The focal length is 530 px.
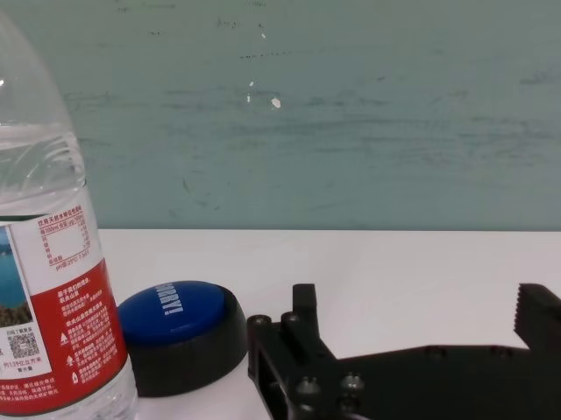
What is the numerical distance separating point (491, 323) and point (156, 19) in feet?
1.246

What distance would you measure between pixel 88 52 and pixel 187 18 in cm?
11.0

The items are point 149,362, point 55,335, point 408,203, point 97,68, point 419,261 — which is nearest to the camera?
point 55,335

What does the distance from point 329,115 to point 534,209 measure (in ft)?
0.638

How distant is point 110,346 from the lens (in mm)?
244

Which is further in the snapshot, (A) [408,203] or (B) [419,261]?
(A) [408,203]

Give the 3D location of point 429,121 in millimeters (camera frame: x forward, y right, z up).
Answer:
(452, 119, 82)

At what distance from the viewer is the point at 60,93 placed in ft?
1.769

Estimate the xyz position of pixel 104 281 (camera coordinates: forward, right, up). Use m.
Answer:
(0.243, -0.083, -0.029)

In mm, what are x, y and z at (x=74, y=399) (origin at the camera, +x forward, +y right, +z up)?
(229, -92, -78)

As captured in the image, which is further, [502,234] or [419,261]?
[502,234]

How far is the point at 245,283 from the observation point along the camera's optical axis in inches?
16.52

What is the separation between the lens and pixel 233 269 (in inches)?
17.53

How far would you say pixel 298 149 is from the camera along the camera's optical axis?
49.2 centimetres

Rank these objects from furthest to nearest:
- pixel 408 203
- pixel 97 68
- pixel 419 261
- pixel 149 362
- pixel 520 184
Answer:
pixel 97 68 > pixel 408 203 > pixel 520 184 > pixel 419 261 > pixel 149 362

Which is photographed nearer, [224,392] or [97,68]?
[224,392]

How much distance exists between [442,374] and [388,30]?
37.5cm

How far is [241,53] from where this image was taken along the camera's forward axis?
0.475m

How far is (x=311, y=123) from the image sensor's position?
48.0cm

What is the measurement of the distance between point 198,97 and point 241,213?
12.0cm

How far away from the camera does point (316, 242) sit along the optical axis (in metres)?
0.481

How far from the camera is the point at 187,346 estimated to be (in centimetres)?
28.7

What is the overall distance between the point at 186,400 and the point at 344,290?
0.147 m
